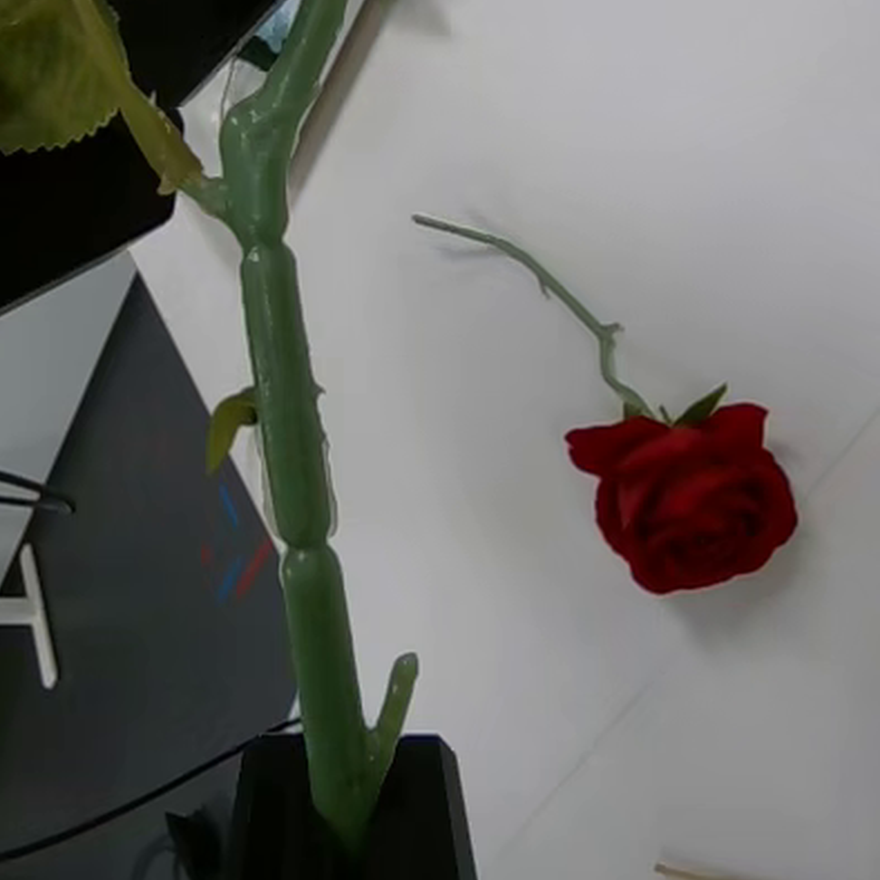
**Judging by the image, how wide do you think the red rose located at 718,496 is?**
7.9 cm.

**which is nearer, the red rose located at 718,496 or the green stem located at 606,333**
The red rose.

